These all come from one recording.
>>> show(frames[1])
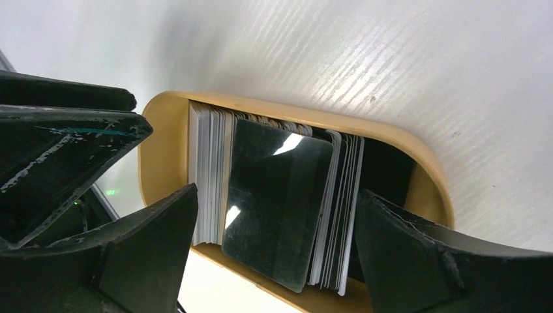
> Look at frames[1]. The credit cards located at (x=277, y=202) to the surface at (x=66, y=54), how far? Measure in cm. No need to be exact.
roughly 30 centimetres
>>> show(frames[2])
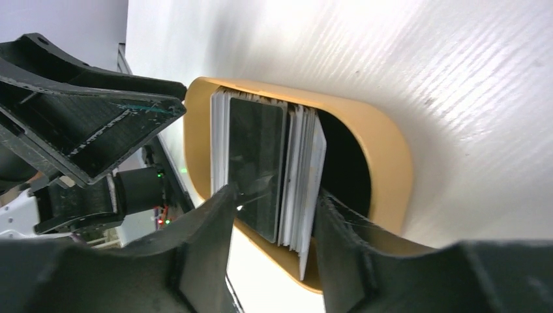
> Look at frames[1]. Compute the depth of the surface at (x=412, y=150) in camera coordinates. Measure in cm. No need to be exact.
roughly 11 centimetres
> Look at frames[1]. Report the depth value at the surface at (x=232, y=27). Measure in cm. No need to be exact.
roughly 19 centimetres
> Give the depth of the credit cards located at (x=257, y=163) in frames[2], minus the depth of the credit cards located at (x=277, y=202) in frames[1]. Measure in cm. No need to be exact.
3 centimetres
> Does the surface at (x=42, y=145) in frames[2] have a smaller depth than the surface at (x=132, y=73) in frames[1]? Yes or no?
yes
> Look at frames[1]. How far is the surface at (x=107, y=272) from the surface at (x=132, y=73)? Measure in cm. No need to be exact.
roughly 23 centimetres
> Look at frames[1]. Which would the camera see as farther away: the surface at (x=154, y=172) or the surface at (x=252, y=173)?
the surface at (x=154, y=172)
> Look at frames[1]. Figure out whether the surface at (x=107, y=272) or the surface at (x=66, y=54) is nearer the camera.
the surface at (x=107, y=272)
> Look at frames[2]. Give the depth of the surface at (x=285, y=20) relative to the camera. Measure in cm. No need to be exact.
roughly 20 centimetres
